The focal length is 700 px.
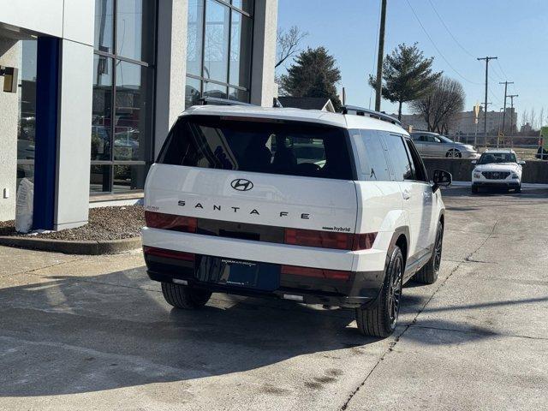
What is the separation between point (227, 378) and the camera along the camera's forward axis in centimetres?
477

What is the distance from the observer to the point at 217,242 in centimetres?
542

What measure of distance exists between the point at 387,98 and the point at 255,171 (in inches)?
2536

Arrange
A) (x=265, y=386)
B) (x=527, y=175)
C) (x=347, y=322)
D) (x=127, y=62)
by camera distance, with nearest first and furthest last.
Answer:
(x=265, y=386), (x=347, y=322), (x=127, y=62), (x=527, y=175)

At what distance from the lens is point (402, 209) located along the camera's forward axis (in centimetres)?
625

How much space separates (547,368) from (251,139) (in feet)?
9.43

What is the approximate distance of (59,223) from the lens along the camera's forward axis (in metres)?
10.1

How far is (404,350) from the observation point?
18.6ft

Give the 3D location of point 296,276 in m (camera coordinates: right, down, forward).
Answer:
(0.17, 0.53, 5.27)

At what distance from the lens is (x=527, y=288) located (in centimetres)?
848

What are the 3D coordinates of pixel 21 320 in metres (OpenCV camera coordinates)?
(-2.17, 0.99, 6.02)

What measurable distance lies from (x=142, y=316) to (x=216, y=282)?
1.20 metres

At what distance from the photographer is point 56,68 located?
9.95 meters

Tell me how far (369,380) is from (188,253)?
171 centimetres

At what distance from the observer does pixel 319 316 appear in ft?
21.9

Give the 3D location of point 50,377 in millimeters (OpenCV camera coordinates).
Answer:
(-1488, 1145, 4676)

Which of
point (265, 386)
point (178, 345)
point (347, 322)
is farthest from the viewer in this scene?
point (347, 322)

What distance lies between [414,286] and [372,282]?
123 inches

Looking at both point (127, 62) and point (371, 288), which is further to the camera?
point (127, 62)

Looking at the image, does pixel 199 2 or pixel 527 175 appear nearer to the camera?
pixel 199 2

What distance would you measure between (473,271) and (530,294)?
149 centimetres

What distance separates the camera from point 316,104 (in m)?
44.0

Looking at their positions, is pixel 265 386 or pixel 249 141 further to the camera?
pixel 249 141
